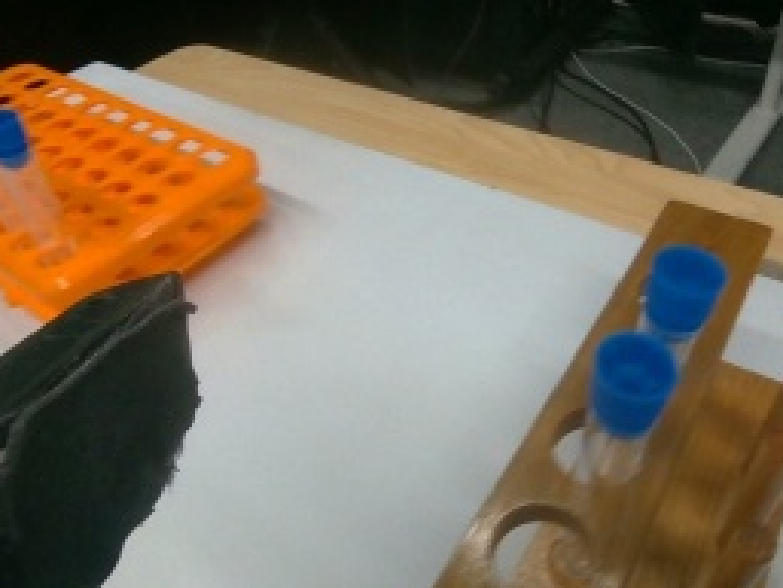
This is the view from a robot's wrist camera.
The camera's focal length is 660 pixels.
Left/right direction to push the blue cap at pixel (635, 367) to the orange rack at pixel (150, 178): left.
The way the orange rack at pixel (150, 178) must go, vertically in the frame, to land at the blue cap at pixel (635, 367) is down.
With the blue cap at pixel (635, 367) as reference, camera depth of the orange rack at pixel (150, 178): farther.
